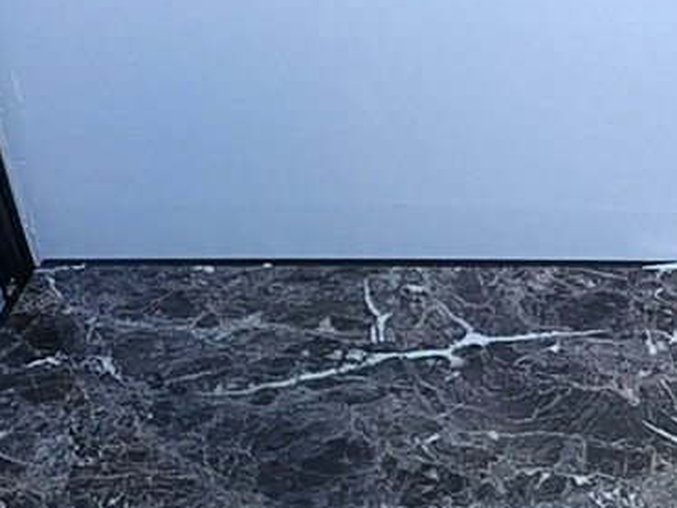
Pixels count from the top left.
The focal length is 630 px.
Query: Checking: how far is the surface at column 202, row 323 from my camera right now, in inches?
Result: Estimated at 17.6in.
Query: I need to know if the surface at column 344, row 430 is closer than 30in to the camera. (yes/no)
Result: Yes.
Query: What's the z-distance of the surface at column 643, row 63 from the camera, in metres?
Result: About 0.438m.
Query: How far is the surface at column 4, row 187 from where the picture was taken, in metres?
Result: I'd estimate 0.491m.
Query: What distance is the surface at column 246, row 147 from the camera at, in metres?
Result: Estimated at 0.485m.
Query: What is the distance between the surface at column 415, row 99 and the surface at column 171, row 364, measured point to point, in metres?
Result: I'd say 0.260m.
